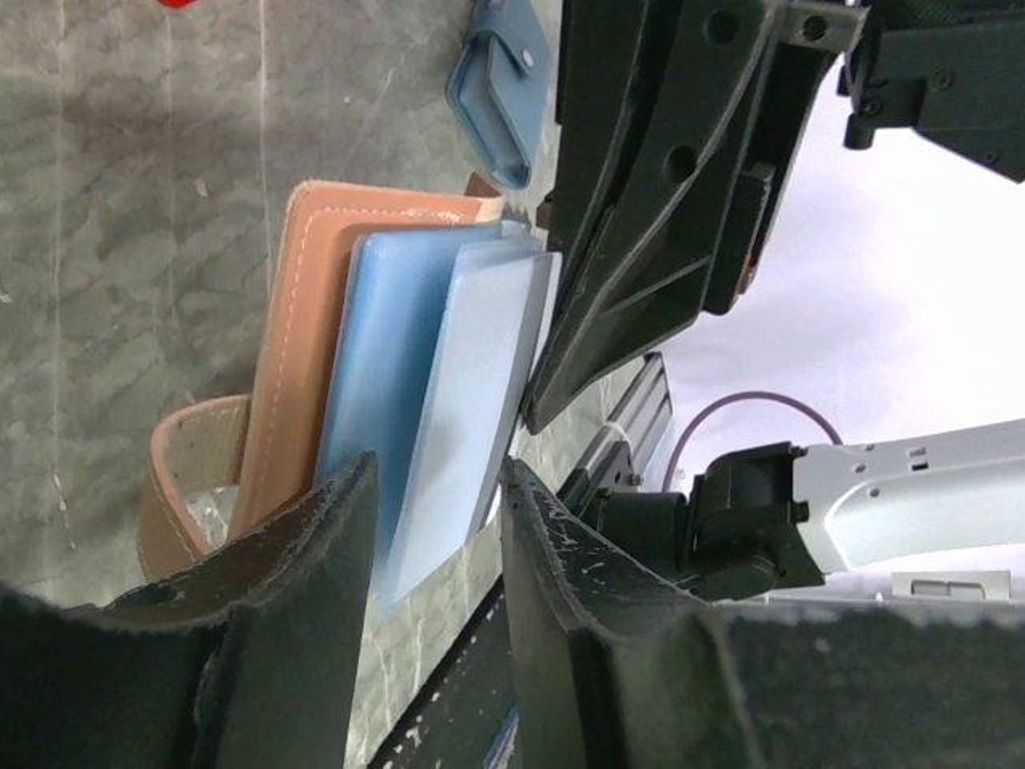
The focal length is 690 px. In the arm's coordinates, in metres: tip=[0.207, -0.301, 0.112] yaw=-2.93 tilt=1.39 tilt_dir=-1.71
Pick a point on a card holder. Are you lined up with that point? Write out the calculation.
Card holder: pixel (503, 71)
Spot straight below the gripper: (422, 471)
Gap right in the image ≈ 0.156 m
Gap up in the image ≈ 0.250 m
Image right, in the arm's axes = (cos(yaw), sin(yaw)) = (cos(-2.93), sin(-2.93)) = (-0.978, -0.210)
Image up, in the arm's axes = (-sin(yaw), cos(yaw)) = (0.210, -0.978)
Move = gap right × image right + gap up × image up = 0.156 × (-0.978, -0.210) + 0.250 × (0.210, -0.978) = (-0.100, -0.277) m
New position = tip + move = (0.207, -0.301) + (-0.100, -0.277) = (0.107, -0.578) m
Length of the move = √((-0.100)² + (-0.277)²) = 0.294 m
Lined up (within 0.02 m)? 0.294 ≥ 0.02, so no
